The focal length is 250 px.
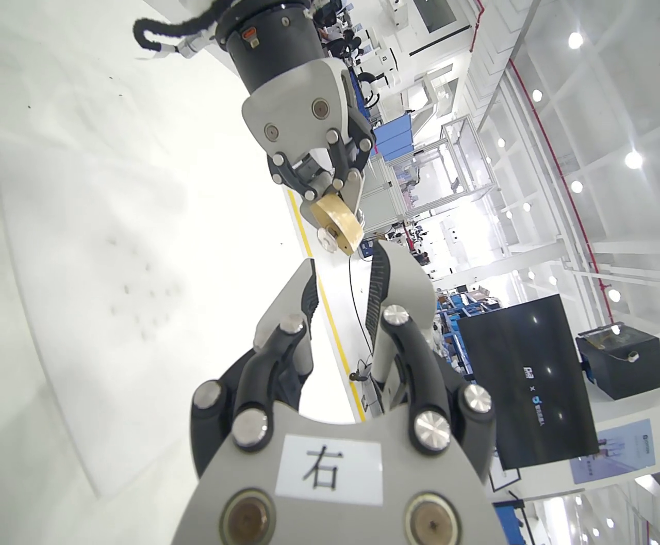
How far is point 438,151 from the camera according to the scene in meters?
3.13

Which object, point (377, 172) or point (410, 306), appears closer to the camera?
point (410, 306)

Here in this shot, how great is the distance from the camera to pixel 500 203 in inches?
249.24

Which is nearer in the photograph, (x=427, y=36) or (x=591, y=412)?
(x=591, y=412)

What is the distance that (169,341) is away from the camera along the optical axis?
10.02 inches

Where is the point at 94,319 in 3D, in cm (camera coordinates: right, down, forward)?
(-21.1, 5.3, 20.2)

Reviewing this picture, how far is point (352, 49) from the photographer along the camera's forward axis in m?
3.49

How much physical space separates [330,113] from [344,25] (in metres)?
5.11

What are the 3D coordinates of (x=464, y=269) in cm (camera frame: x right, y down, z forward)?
(356.4, 27.3, 655.0)

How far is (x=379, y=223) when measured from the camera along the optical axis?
320.2cm

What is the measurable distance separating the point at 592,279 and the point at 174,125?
274.14 inches

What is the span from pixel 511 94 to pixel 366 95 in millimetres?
4232

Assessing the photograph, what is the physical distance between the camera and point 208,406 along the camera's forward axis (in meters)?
0.07

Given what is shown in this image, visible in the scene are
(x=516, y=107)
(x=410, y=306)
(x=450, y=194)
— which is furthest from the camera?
(x=516, y=107)

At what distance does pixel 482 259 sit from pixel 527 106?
362.8 cm

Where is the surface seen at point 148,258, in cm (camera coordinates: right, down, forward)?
(-20.4, -0.1, 26.2)

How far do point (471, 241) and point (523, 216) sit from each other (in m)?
1.33

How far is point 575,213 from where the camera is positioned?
186.55 inches

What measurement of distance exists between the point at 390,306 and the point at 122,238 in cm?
28.7

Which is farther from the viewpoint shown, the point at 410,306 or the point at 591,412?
the point at 591,412

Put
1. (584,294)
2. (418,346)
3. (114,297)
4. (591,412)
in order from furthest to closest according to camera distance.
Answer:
1. (584,294)
2. (591,412)
3. (114,297)
4. (418,346)

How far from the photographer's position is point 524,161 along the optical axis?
5586 millimetres

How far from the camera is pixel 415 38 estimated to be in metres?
5.58
